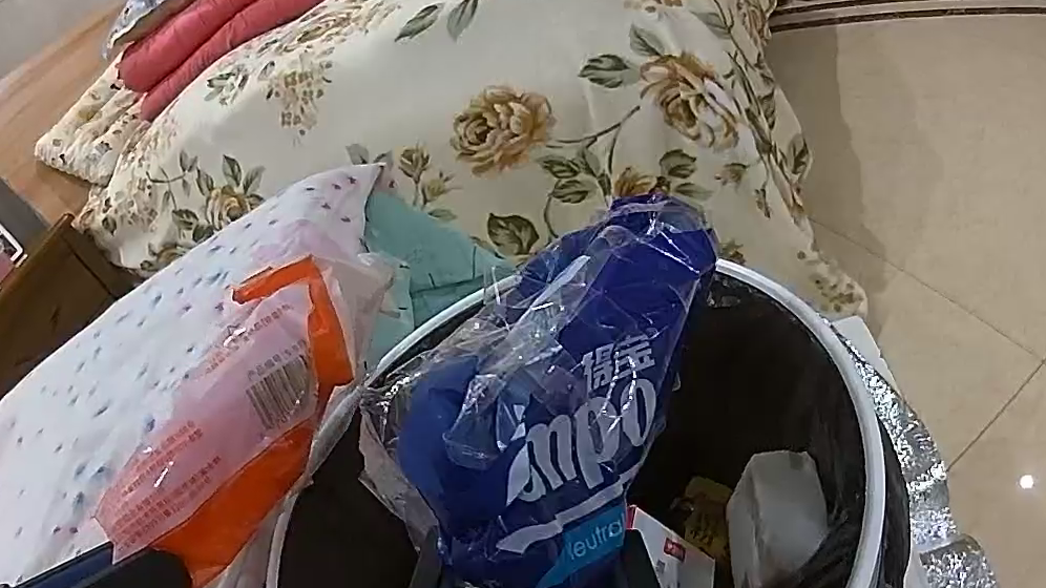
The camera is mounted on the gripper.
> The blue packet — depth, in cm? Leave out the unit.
10.0
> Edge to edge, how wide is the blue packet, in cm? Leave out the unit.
4.4
